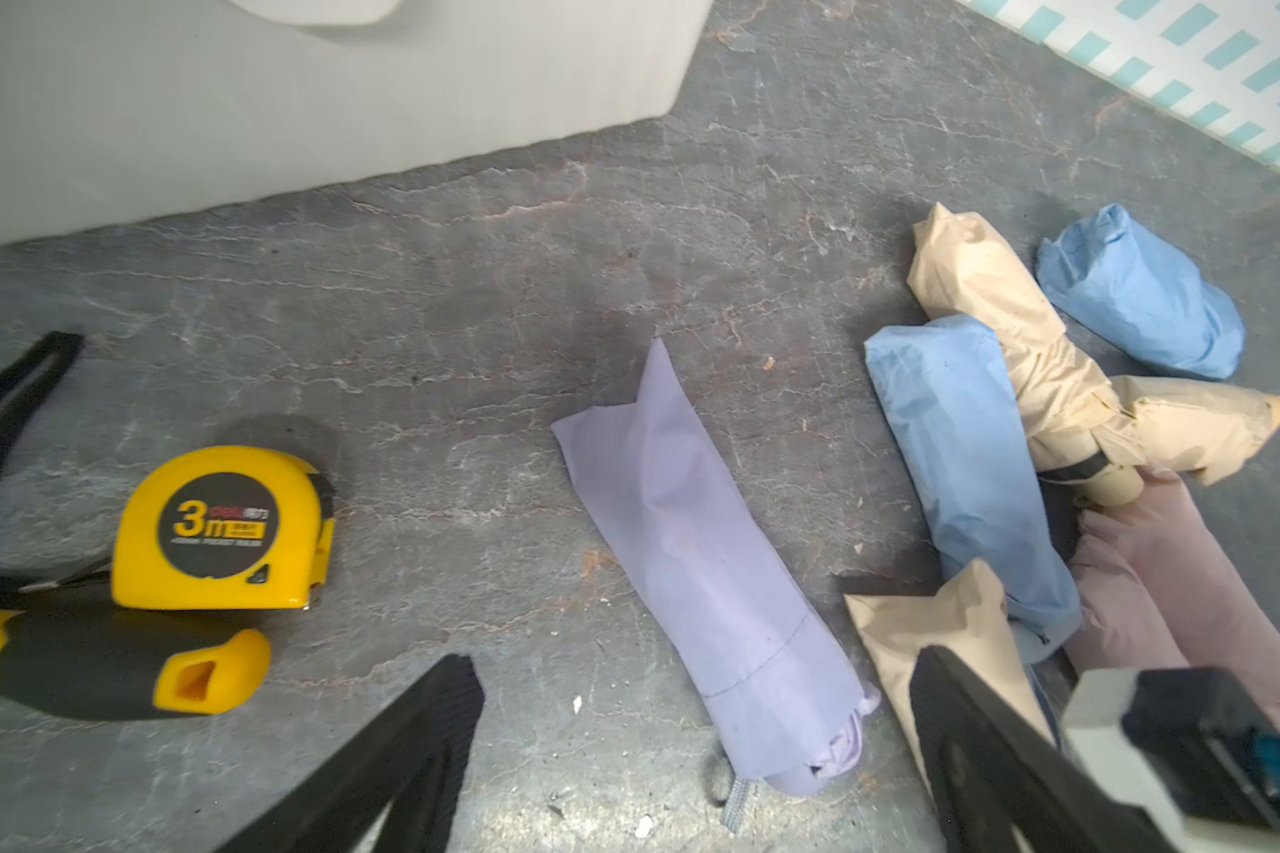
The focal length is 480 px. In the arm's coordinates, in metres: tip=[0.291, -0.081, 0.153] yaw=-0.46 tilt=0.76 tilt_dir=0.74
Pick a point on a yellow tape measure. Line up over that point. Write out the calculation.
Yellow tape measure: at (220, 529)
Going straight down, the gripper lands at: (592, 599)
Offset right in the image ≈ -0.133 m
Offset up in the image ≈ 0.029 m
Image right, in the arm's axes = (cos(yaw), sin(yaw)) = (cos(-0.46), sin(-0.46)) = (0.896, -0.444)
Image up, in the arm's axes = (-sin(yaw), cos(yaw)) = (0.444, 0.896)
Move = offset right × image right + offset up × image up = -0.133 × (0.896, -0.444) + 0.029 × (0.444, 0.896) = (-0.106, 0.085) m
Target = tip + move = (0.291, -0.081) + (-0.106, 0.085) = (0.185, 0.004) m
Length of the move = √((-0.106)² + 0.085²) = 0.136 m
Lined up before the move (within 0.02 m)? 0.136 ≥ 0.02, so no
